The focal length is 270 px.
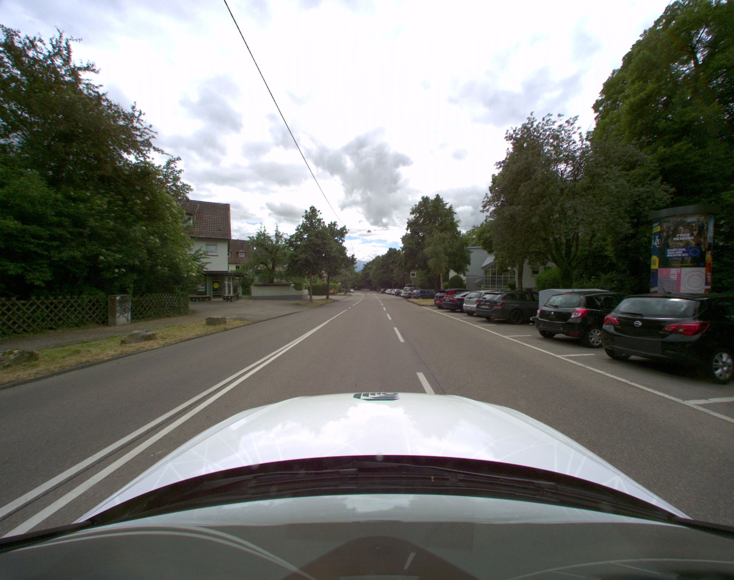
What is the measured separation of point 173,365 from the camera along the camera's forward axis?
584 centimetres

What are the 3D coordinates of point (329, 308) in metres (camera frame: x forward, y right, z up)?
(22.93, -3.54, -1.68)

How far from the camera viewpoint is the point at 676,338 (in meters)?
4.70

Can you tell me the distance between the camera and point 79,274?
10.1 metres

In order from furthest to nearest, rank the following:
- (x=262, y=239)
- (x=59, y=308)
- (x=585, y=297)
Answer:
1. (x=262, y=239)
2. (x=59, y=308)
3. (x=585, y=297)

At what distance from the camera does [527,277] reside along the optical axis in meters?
33.5

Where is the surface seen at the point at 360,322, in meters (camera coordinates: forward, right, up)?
(12.94, -0.57, -1.58)

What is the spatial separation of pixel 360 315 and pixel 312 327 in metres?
5.42

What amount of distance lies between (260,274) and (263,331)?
29113 millimetres

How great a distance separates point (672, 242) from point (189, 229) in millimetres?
22822

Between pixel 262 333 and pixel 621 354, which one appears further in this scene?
pixel 262 333

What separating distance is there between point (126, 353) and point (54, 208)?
624cm

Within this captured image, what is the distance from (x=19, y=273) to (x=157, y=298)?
17.5ft

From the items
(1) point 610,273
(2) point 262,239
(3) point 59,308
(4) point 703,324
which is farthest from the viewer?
(2) point 262,239

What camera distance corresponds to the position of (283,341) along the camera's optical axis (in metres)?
8.42

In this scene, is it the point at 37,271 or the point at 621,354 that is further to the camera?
the point at 37,271

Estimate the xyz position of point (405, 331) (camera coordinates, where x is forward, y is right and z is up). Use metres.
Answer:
(9.84, 1.21, -1.52)

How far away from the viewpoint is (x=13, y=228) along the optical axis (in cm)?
707

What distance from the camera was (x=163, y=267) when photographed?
12.3 meters

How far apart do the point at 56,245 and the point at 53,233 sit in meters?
0.39

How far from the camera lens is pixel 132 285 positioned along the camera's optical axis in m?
11.4

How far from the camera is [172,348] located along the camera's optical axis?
25.1 ft
